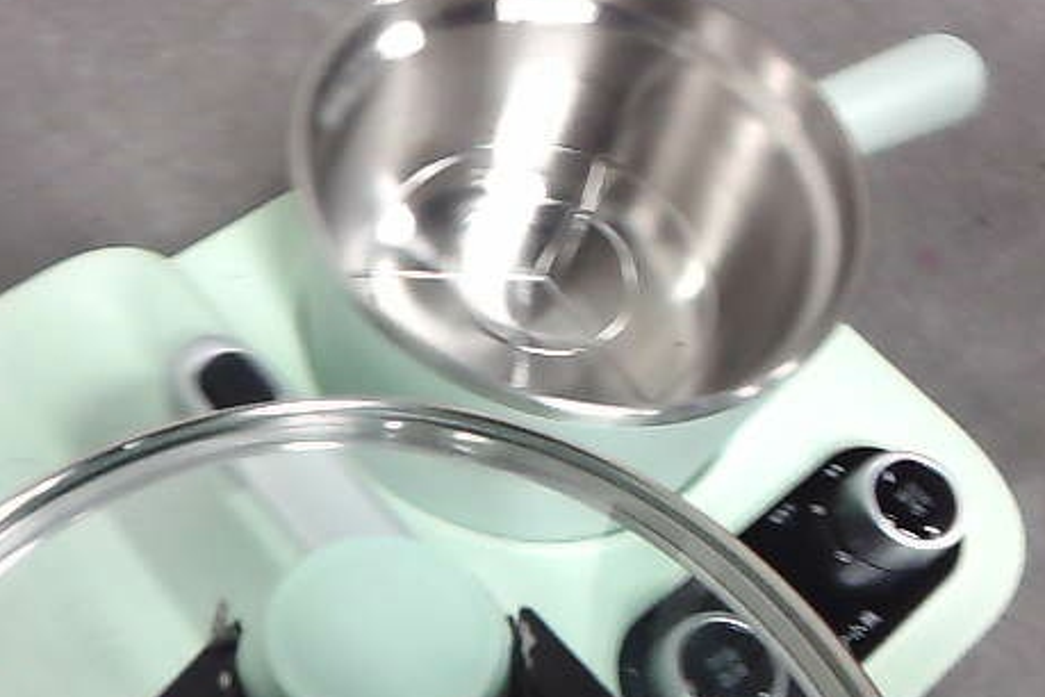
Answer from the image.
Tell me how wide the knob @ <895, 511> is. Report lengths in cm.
About 3.7 centimeters.

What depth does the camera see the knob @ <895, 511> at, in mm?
It's roughly 317 millimeters from the lens.

